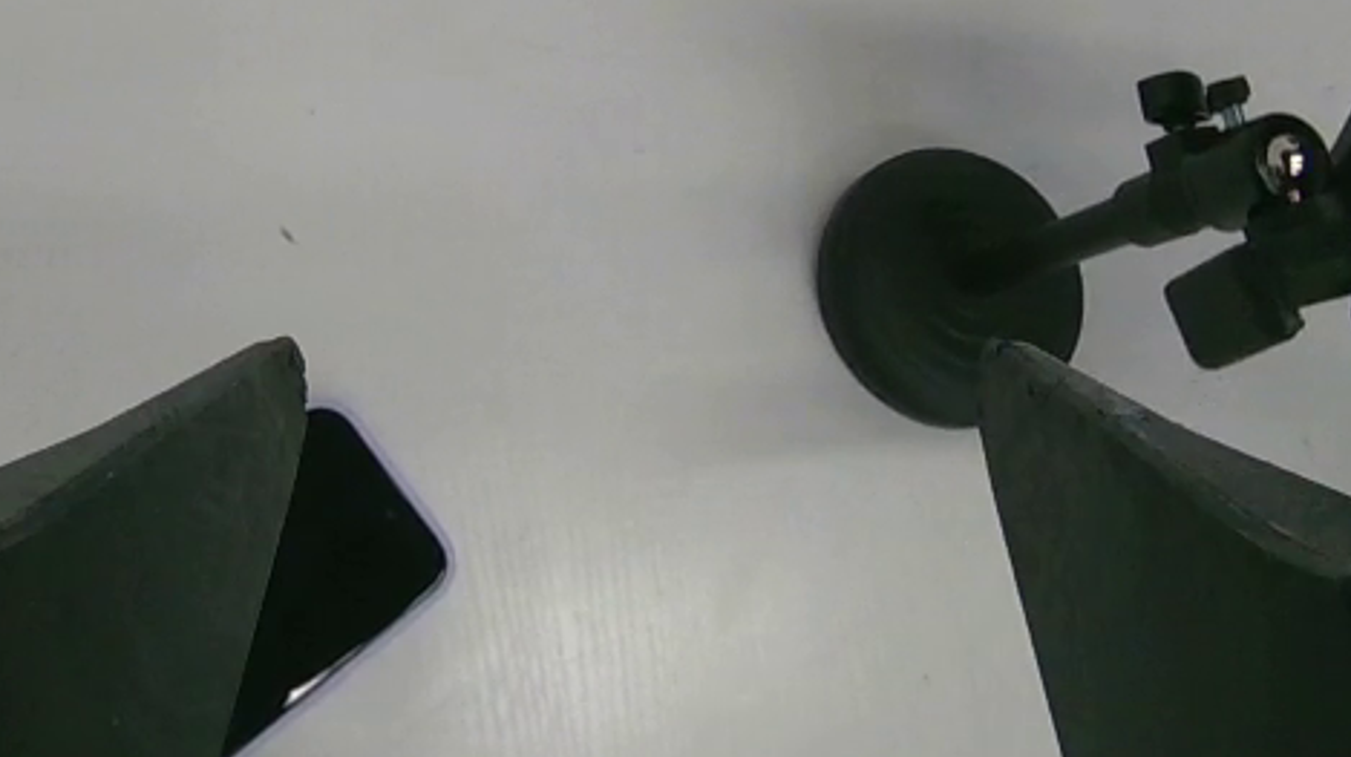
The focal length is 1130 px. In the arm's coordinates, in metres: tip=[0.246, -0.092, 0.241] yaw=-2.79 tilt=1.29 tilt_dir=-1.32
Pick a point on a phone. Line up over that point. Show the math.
Phone: at (361, 562)
Where the gripper would land: (408, 552)
Error right in the picture ≈ -0.014 m
Error up in the picture ≈ -0.003 m
Picture right, in the arm's axes = (cos(yaw), sin(yaw)) = (cos(-2.79), sin(-2.79)) = (-0.939, -0.344)
Picture up, in the arm's axes = (-sin(yaw), cos(yaw)) = (0.344, -0.939)
Move = error right * picture right + error up * picture up = -0.014 * (-0.939, -0.344) + (-0.003) * (0.344, -0.939) = (0.012, 0.008) m
Goal = tip + move = (0.246, -0.092) + (0.012, 0.008) = (0.258, -0.084) m
Distance to move = sqrt(0.012^2 + 0.008^2) = 0.014 m
Lined up already (within 0.02 m)? 0.014 < 0.02, so yes
